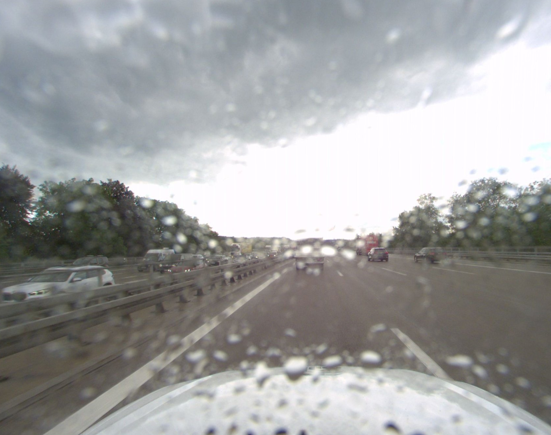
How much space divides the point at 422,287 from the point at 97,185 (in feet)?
214

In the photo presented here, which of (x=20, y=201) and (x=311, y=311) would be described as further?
(x=20, y=201)

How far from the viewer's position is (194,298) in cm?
963

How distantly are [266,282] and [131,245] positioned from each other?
5732 cm

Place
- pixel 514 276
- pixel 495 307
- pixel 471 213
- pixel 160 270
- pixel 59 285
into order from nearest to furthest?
pixel 495 307 → pixel 59 285 → pixel 514 276 → pixel 160 270 → pixel 471 213

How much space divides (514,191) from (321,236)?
52.1m

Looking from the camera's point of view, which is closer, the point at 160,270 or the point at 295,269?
the point at 295,269

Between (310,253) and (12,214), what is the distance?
61009mm

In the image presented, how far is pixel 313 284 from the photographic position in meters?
13.2

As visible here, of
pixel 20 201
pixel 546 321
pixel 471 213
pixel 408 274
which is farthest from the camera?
pixel 471 213

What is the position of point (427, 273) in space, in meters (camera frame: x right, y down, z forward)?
(8.65, 3.13, 16.90)

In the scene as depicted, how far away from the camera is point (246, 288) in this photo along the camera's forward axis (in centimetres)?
1249

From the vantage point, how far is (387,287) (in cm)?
1143

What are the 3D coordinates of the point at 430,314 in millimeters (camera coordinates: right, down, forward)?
(3473, 2144, 6584)

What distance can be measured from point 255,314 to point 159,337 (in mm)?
2270

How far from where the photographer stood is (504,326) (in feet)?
17.4

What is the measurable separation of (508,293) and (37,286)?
16.2m

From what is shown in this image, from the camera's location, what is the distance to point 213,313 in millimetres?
7688

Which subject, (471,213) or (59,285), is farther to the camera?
(471,213)

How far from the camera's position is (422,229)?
72.0m

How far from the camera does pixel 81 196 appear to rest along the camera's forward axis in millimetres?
58861

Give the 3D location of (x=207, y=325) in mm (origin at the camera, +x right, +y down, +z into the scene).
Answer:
(-1348, 2181, 6466)

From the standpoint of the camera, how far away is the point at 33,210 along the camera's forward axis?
60292 millimetres
